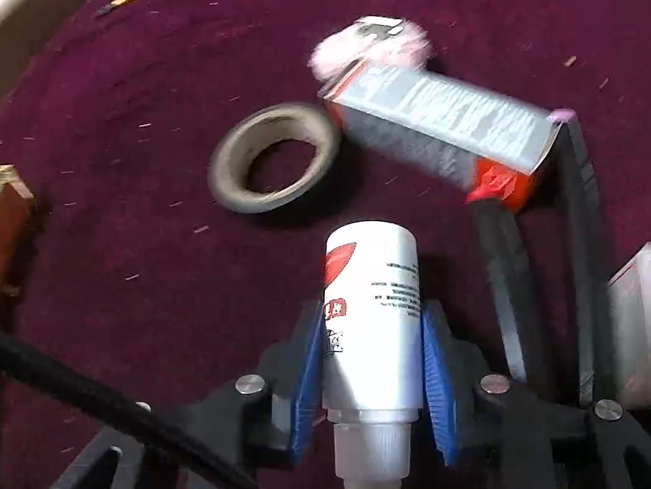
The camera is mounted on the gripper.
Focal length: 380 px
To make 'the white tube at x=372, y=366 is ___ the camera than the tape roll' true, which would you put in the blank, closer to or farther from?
closer to
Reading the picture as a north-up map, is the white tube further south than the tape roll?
yes
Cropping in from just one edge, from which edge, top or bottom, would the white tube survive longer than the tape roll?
top
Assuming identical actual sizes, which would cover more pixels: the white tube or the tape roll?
the white tube
